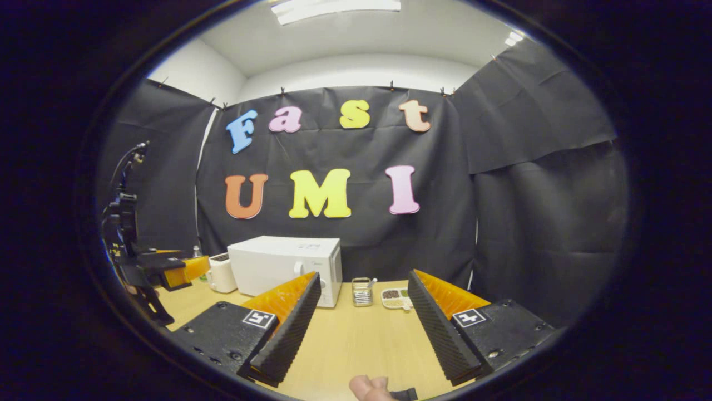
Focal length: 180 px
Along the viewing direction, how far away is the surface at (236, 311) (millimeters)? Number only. 61
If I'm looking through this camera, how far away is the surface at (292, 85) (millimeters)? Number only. 1017
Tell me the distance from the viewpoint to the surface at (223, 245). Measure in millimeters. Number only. 878
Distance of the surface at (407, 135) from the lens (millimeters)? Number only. 1008
